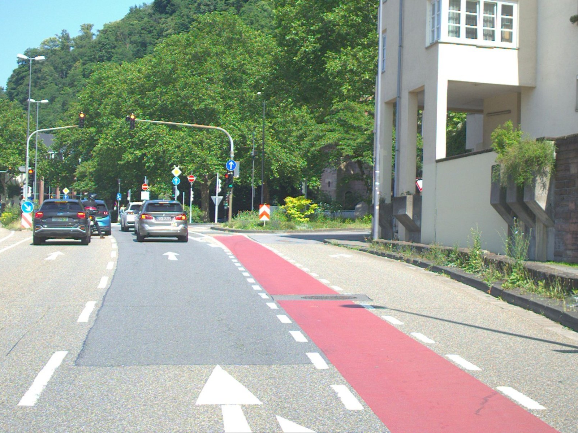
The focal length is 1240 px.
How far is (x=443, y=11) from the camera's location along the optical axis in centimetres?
4096

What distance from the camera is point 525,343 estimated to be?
13.2 metres

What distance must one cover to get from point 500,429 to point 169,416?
88.6 inches

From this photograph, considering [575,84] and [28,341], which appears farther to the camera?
[575,84]

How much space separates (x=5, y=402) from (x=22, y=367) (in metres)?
1.87

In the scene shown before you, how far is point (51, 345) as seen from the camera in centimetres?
1254

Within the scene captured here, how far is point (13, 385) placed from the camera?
32.3ft

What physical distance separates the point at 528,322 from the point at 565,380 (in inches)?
204

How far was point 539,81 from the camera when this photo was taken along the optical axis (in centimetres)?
4075

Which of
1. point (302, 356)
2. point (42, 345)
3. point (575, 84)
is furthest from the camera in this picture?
point (575, 84)

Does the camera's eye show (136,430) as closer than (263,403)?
Yes

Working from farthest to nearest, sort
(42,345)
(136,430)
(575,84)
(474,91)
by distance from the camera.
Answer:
(474,91) → (575,84) → (42,345) → (136,430)

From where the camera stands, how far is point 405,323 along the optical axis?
15120 millimetres

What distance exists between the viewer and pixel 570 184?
29.2 m

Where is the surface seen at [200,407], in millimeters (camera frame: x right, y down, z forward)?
(-639, 1375, 8929)

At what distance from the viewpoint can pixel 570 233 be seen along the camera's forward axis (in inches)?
1146

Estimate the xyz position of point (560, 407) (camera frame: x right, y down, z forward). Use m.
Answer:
(1.98, 1.39, 9.10)

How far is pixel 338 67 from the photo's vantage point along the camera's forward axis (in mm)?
76430

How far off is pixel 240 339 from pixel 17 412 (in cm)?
462

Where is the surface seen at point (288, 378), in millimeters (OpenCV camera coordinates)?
(-2, 1354, 10402)

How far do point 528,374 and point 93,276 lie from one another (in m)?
14.5

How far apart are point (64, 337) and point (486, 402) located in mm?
5591

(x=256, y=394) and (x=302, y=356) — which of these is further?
(x=302, y=356)
